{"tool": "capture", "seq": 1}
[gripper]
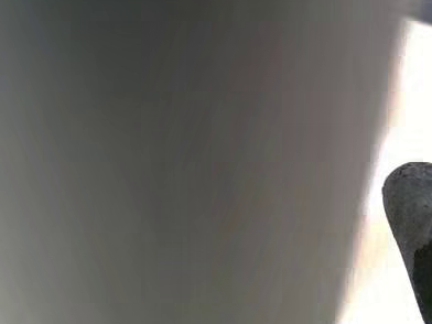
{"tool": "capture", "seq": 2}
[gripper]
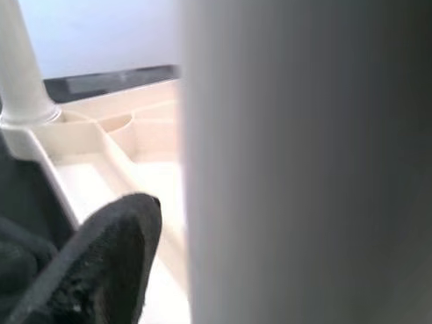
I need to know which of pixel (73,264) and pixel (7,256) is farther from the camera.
My answer is pixel (7,256).
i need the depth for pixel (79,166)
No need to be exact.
13 inches.
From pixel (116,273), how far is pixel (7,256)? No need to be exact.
Around 4 inches.
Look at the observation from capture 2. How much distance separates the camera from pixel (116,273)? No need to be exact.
Somewhere near 3 inches.
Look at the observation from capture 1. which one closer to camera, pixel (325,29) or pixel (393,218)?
Pixel (325,29) is closer.
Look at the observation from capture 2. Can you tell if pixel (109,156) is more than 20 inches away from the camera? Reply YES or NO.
NO
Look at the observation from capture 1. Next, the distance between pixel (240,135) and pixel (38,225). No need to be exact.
My estimate is 1 inch.
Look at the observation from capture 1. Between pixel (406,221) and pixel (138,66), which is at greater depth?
That's pixel (406,221).
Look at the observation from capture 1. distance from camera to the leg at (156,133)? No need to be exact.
Its depth is about 2 inches.
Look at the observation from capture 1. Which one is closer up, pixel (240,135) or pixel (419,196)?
Pixel (240,135) is in front.
